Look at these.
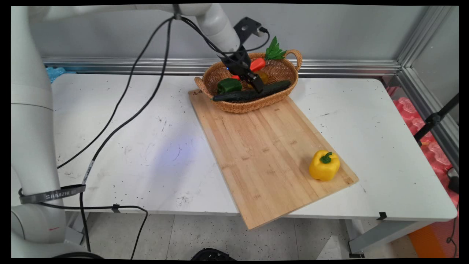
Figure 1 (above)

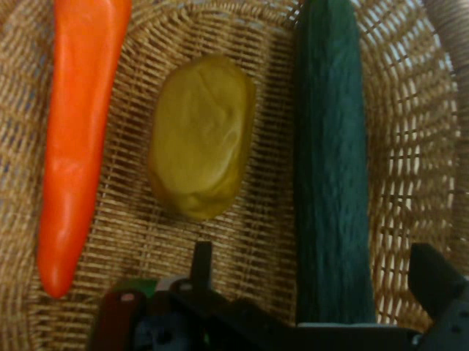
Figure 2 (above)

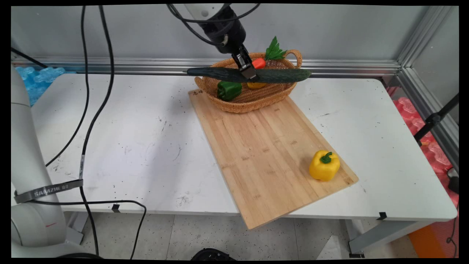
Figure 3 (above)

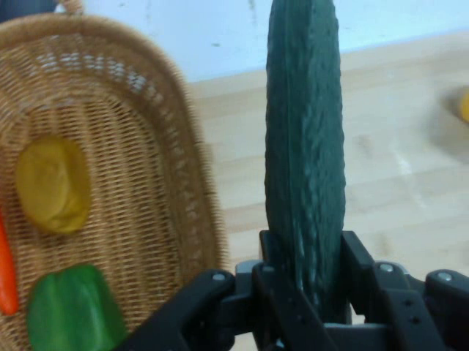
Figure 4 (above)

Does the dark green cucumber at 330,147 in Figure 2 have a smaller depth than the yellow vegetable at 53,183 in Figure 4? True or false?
true
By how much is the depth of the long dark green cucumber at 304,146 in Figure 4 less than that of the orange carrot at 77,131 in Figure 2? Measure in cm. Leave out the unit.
7.1
